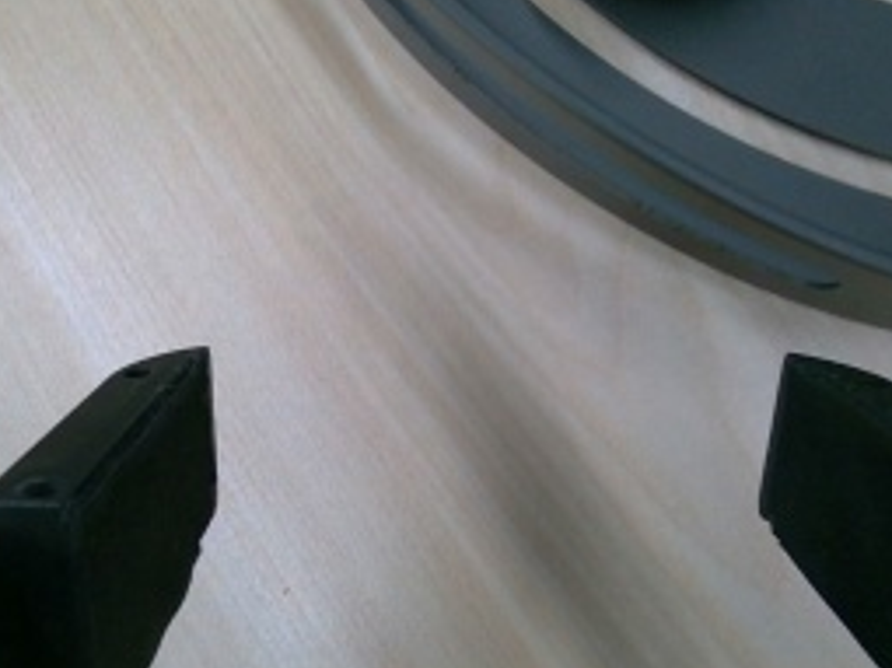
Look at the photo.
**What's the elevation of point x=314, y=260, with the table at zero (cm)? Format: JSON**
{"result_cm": 0.0}

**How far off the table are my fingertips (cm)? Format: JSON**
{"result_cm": 5.3}

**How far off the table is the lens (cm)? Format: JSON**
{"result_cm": 16.6}

